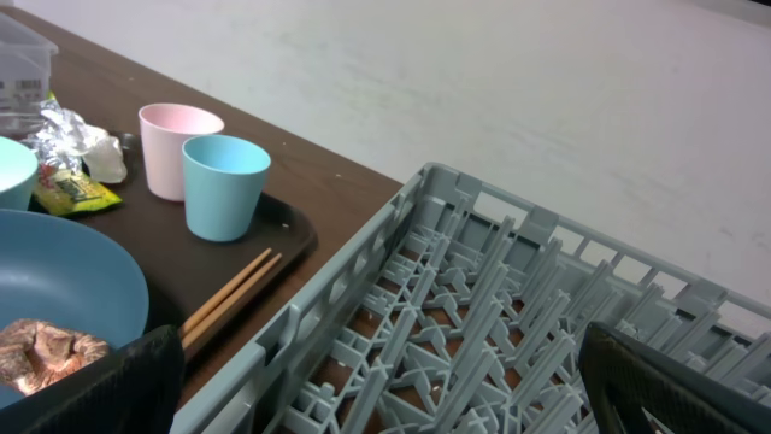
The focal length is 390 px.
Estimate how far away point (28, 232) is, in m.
0.265
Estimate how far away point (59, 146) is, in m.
0.346
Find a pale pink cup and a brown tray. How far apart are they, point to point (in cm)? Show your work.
Pale pink cup: at (162, 146), depth ≈ 36.0 cm
Brown tray: at (188, 264), depth ≈ 34.0 cm
Gap across the image ≈ 11.2 cm
Depth gap = 36.0 − 34.0 = 2.0 cm
Distance = √(gap across the image² + depth gap²) = √(11.2² + 2.0²) = 11.4 cm
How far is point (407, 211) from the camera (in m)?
0.415
